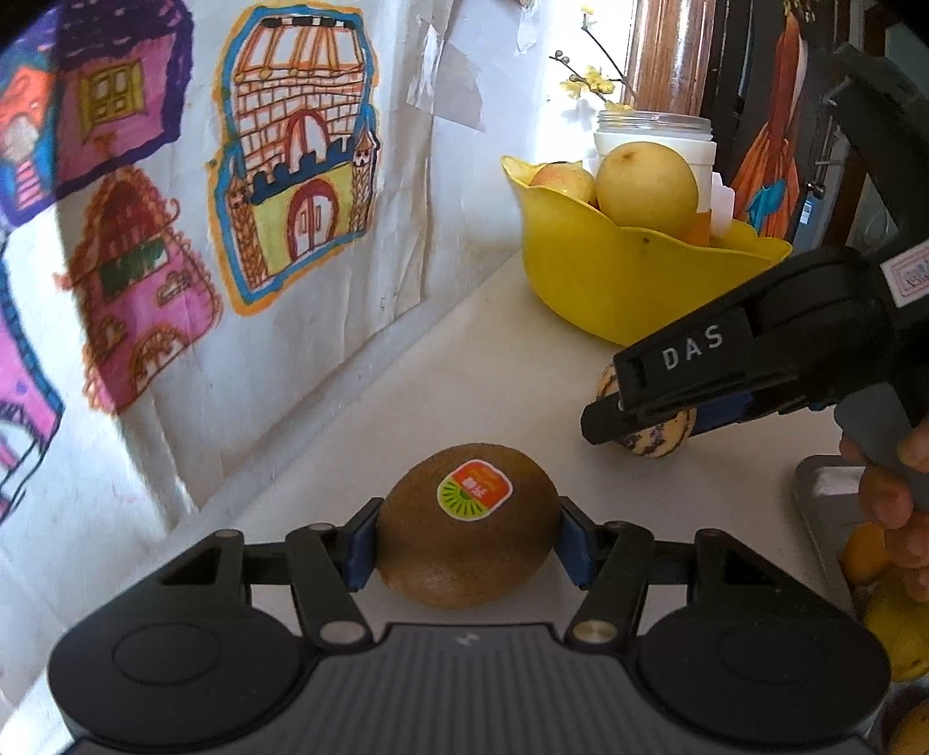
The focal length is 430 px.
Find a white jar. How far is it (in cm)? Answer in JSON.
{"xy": [656, 134], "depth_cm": 19.7}
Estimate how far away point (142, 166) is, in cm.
7.0
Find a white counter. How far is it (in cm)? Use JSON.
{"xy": [494, 372], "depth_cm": 24.7}
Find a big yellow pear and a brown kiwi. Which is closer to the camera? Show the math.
Big yellow pear: at (648, 189), depth ~ 17.7 cm
Brown kiwi: at (465, 523), depth ~ 11.3 cm
Depths: 11.3 < 17.7
Closer: brown kiwi
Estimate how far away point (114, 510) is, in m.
0.087
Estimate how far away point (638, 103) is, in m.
0.299
